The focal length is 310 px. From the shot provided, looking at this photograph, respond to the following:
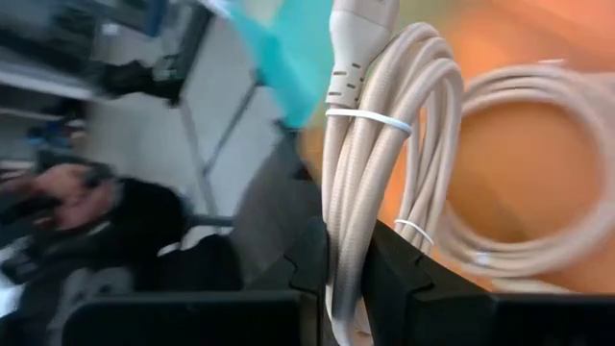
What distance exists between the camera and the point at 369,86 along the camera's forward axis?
87 mm

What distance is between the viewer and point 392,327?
0.228 feet

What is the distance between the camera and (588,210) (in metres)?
0.173

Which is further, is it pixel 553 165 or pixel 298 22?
pixel 298 22

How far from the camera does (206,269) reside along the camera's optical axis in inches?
26.97

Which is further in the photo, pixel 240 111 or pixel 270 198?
pixel 240 111

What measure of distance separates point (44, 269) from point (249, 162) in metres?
1.361

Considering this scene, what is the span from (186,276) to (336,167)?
68.4 cm

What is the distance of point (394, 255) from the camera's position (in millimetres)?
73

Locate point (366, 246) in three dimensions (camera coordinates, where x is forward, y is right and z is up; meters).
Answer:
(0.085, 0.016, -0.020)

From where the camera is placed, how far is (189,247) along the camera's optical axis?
29.84 inches

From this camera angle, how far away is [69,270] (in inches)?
25.75

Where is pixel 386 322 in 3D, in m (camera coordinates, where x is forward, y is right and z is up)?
(0.073, 0.019, -0.035)

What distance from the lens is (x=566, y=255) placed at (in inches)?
6.88

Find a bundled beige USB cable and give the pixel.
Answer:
(370, 144)

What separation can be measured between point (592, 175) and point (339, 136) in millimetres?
171

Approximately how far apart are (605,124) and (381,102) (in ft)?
0.546

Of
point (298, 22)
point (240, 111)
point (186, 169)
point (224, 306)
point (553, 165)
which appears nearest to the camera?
point (224, 306)
